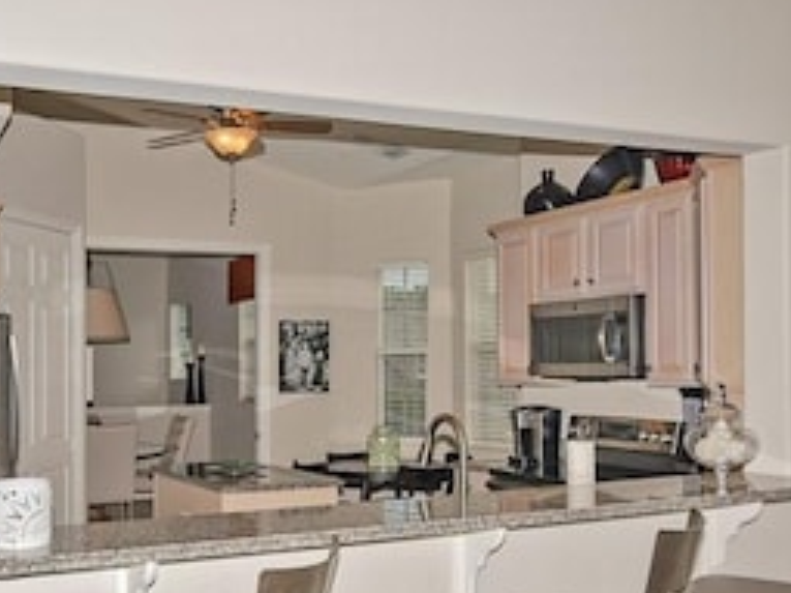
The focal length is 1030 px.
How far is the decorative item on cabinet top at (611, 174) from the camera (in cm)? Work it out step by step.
Edge pixels: (576, 184), (646, 166)
Actual size ≈ 33.7 cm
Apparent size = √((646 − 576)² + (184 − 166)²) = 72 px
Depth = focal length × actual size ÷ apparent size = 1030 × 33.7 ÷ 72 = 482.1 cm
